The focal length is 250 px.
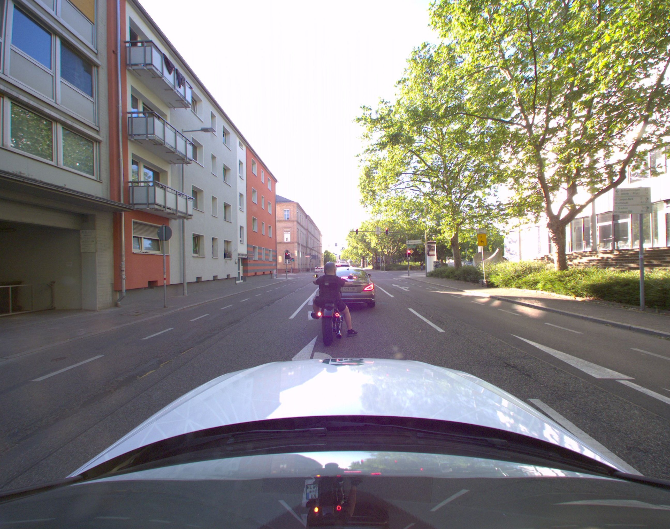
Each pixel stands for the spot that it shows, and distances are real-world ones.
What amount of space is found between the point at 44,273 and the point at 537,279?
19820 mm

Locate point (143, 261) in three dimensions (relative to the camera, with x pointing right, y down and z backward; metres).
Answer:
(-8.39, -0.05, -10.70)

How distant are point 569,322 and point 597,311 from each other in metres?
1.87

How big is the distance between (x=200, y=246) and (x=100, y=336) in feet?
32.9

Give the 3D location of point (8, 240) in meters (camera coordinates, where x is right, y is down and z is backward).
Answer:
(-12.01, -0.82, -9.09)

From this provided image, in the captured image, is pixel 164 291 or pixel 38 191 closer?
pixel 38 191

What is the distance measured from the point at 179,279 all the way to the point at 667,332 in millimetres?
17077

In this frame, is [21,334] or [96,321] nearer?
[21,334]

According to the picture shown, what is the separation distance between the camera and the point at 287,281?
82.2ft

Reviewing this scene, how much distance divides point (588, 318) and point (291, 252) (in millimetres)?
44884

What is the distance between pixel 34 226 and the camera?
9.04 m

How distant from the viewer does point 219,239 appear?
17.3 metres

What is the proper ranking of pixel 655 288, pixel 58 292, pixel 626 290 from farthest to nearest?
pixel 58 292 → pixel 626 290 → pixel 655 288

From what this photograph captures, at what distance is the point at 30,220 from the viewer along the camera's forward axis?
743 cm

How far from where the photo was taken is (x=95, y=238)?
887 cm

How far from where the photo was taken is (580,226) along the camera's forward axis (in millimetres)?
26429

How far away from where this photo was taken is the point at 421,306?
8.90m

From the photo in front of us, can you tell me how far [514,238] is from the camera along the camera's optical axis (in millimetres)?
32173

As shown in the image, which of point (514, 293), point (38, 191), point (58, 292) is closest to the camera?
point (38, 191)

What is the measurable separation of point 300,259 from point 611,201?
47.3 meters

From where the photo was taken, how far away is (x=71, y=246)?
9.04 metres

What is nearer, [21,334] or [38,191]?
[21,334]

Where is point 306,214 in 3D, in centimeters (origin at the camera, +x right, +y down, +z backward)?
(-776, -1137, -5959)
